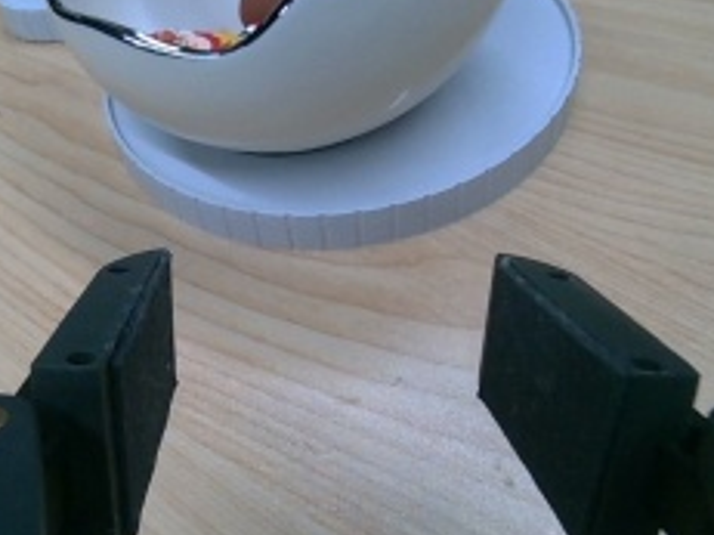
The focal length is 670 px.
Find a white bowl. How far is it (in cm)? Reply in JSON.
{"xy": [363, 41], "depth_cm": 15.0}
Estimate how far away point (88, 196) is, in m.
0.233
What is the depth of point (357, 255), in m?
0.200
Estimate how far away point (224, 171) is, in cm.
21.0
